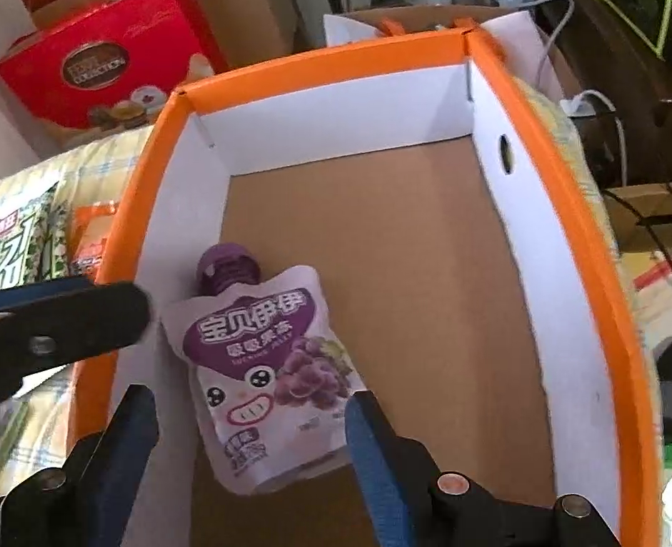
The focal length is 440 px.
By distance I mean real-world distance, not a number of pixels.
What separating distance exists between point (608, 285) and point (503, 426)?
0.080 m

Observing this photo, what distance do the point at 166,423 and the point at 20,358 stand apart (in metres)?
0.109

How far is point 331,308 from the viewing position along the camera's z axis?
0.217 m

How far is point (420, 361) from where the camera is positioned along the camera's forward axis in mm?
195

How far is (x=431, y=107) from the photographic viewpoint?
24.2 centimetres

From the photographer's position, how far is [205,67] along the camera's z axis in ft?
1.835

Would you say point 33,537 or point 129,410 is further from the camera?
point 129,410

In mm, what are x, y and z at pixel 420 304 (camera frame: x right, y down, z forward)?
(41, 15, 211)

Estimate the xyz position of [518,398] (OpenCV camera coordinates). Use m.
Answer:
(0.083, 0.053, 0.178)

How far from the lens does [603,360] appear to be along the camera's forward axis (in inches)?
4.85

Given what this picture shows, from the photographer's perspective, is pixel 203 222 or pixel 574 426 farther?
pixel 203 222

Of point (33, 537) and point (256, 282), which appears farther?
point (256, 282)

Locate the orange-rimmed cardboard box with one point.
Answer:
[608, 294]

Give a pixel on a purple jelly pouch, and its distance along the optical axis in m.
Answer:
(267, 371), 0.174 m

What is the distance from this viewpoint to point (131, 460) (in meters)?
0.082

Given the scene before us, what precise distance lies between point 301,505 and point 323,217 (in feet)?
0.501

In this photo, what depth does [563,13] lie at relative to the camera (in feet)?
1.799

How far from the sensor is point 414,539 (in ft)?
0.216

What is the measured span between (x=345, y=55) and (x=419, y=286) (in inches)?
4.93
